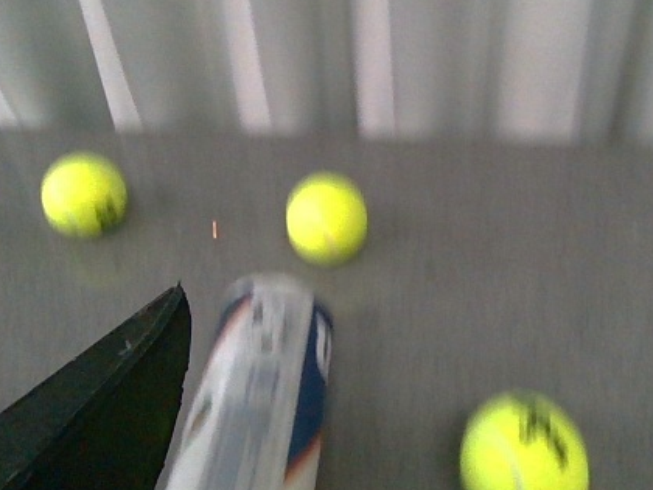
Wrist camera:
Which way must you shift to be aligned with the tennis ball seen at (523, 458): left or right? right
For pointing straight at the tennis ball seen at (523, 458), is the needed shift up or down in the camera frame? down
How far is the tennis ball seen at (523, 458) in front of your fingers, counting only the direction they point (centimetres)? Round it. 12
